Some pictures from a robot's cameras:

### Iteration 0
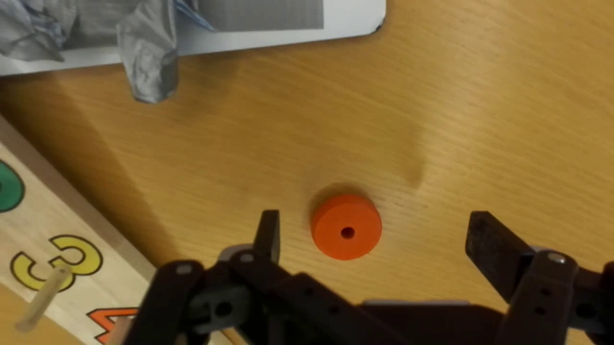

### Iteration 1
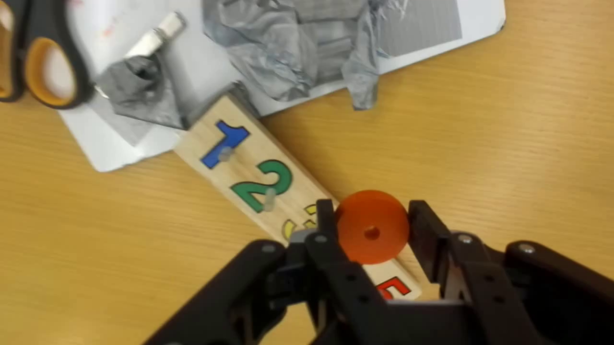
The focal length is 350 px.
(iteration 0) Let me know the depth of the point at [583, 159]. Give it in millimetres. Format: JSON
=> {"estimate_mm": 191}
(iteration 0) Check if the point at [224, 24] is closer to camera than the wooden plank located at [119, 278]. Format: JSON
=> {"estimate": true}
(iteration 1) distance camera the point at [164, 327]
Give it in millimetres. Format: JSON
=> {"estimate_mm": 86}
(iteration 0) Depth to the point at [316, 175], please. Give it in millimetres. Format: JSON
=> {"estimate_mm": 181}
